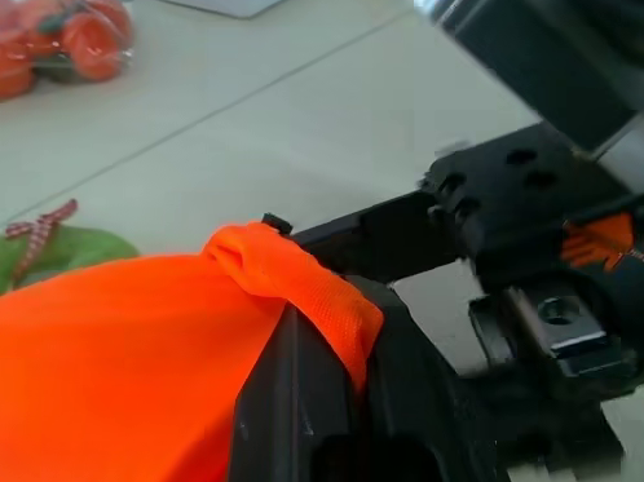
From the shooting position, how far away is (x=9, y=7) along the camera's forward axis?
1.247 ft

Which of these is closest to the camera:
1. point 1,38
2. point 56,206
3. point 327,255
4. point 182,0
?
point 327,255

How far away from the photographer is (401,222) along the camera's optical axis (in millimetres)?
135

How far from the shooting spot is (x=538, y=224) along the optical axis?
0.331 ft

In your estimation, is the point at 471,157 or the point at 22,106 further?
the point at 22,106

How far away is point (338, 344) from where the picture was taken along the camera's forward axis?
0.07 metres

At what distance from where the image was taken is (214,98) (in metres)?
0.34

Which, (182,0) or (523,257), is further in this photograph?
(182,0)

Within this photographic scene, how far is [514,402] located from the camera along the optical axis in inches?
3.72

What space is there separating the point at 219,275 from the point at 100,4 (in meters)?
0.39

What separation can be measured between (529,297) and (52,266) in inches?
7.71

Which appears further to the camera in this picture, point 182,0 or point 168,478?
point 182,0

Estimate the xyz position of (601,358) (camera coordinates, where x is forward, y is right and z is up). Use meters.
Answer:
(0.090, 0.048, -0.020)

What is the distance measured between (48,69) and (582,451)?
40.4cm

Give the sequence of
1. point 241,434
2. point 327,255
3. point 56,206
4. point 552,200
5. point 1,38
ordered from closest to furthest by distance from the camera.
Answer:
1. point 241,434
2. point 552,200
3. point 327,255
4. point 56,206
5. point 1,38

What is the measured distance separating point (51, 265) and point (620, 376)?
0.21m

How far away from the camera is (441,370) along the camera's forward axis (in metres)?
0.07

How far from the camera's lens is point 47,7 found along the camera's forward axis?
14.88 inches

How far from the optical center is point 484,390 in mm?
95

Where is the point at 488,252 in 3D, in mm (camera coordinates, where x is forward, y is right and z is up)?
(102, 32, -2)

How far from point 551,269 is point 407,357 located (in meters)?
0.05

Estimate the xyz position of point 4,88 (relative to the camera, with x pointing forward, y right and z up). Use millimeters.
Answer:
(355, -229, 111)

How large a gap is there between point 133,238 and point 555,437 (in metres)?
0.21
